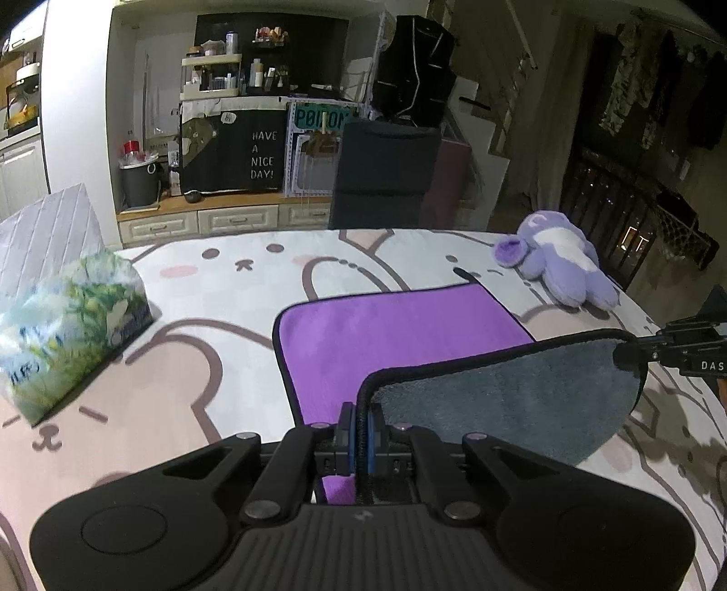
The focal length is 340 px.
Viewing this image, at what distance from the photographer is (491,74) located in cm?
164.3

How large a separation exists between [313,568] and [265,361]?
26.7 centimetres

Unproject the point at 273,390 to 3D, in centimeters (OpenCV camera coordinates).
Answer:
(-7.5, 4.9, 27.6)

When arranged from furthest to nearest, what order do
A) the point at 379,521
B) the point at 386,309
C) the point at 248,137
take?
the point at 248,137 > the point at 386,309 > the point at 379,521

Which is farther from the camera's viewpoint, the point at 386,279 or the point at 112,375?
the point at 386,279

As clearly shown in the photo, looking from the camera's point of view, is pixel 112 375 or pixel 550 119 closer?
pixel 112 375

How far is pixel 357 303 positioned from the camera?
0.372m

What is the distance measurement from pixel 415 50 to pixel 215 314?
1.913 metres

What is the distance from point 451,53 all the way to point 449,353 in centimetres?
202.2

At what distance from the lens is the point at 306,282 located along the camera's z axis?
0.395 m

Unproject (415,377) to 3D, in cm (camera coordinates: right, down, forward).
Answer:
(2.7, 2.3, 17.6)

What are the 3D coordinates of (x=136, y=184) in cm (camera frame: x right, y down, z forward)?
(-129.0, -84.4, 148.7)

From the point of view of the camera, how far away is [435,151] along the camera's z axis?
1102mm

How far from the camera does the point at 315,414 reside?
0.260m

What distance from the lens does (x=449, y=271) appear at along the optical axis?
47.4cm

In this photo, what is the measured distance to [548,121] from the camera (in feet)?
7.395

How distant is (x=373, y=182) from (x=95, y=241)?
100.6cm

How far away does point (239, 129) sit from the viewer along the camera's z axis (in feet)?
5.085

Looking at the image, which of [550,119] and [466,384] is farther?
[550,119]

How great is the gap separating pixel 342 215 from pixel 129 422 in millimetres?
1051

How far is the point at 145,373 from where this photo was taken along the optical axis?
0.260 m

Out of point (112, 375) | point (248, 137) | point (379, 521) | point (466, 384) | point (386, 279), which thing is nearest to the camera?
point (379, 521)

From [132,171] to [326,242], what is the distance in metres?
1.739
